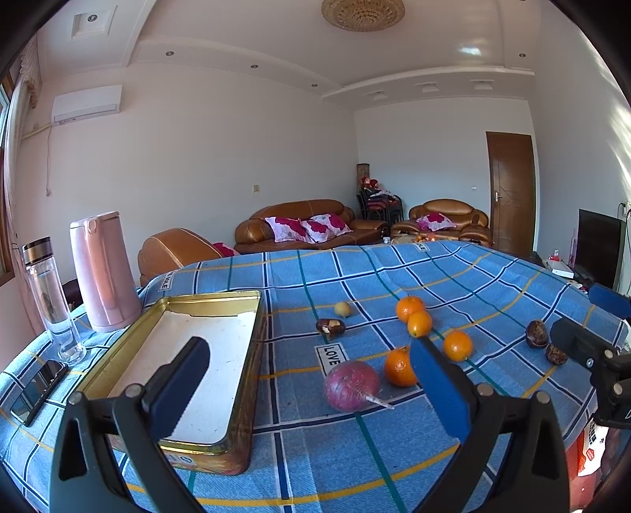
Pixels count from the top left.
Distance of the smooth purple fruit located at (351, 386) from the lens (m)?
around 0.19 meters
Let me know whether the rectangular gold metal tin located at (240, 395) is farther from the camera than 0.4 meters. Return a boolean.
false
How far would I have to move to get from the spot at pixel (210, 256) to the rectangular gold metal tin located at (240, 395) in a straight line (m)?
around 1.25 meters
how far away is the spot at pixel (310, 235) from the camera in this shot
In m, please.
around 2.74 meters
